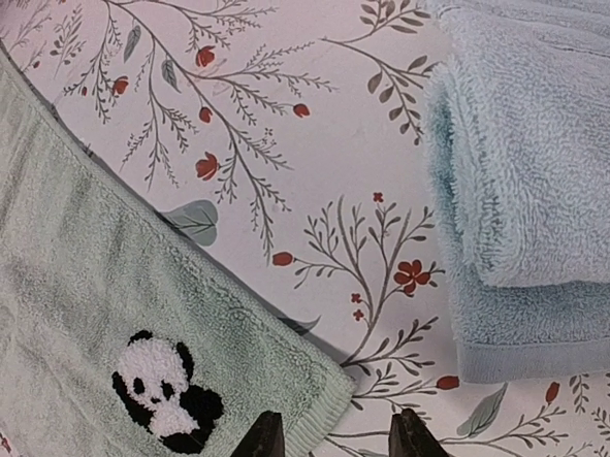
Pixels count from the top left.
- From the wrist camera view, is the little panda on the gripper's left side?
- yes
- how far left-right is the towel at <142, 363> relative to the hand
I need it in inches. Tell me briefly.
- Around 3.7 inches left.
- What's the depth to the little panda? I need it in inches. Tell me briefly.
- About 5.9 inches from the camera.
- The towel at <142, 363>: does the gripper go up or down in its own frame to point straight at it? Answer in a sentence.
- It's down in the gripper's frame.
